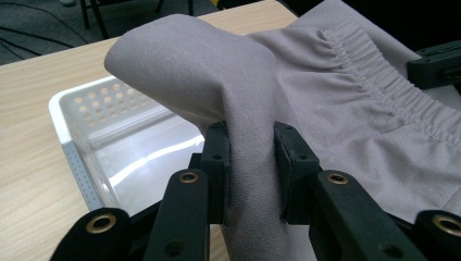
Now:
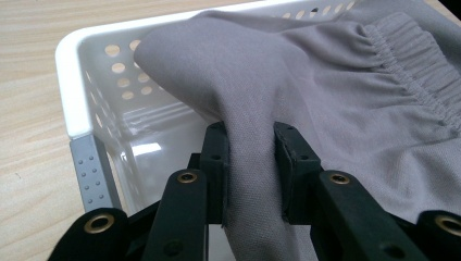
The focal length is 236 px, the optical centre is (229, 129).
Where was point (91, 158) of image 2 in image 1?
[73, 152]
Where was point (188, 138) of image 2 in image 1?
[133, 144]
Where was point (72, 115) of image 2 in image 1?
[61, 135]
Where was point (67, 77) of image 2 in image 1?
[56, 117]
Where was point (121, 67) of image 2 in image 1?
[84, 108]
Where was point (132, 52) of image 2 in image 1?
[89, 99]
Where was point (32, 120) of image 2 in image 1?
[31, 147]
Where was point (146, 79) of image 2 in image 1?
[100, 112]
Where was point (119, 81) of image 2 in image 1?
[83, 115]
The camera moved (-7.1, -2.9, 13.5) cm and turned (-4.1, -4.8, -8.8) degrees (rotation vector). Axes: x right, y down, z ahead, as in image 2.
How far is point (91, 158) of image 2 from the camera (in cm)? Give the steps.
Same point in image 1: (73, 152)
Lens distortion: small
With the camera's turn undone = (73, 152) rotated by (4.1, 4.8, 8.8) degrees = (100, 113)
Parallax in y = 113 - 158 = -45 px
Pixels from centre = 113 - 129 = -16 px
Depth = (focal length * move down - pixels from centre * move ahead) / parallax = (236 * (-2.9) - (-16) * 13.5) / (-45) = (-684.4 - (-216)) / (-45) = -468.4 / (-45) = 10.4 cm
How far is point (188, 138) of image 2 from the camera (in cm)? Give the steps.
Same point in image 1: (133, 144)
Lens distortion: small
With the camera's turn undone = (133, 144) rotated by (4.1, 4.8, 8.8) degrees = (155, 114)
Parallax in x = 155 - 188 = -33 px
Pixels from centre = 155 - 229 = -74 px
Depth = (focal length * move right - pixels from centre * move ahead) / parallax = (236 * (-7.1) - (-74) * 13.5) / (-33) = (-1675.6 - (-999)) / (-33) = -676.6 / (-33) = 20.5 cm
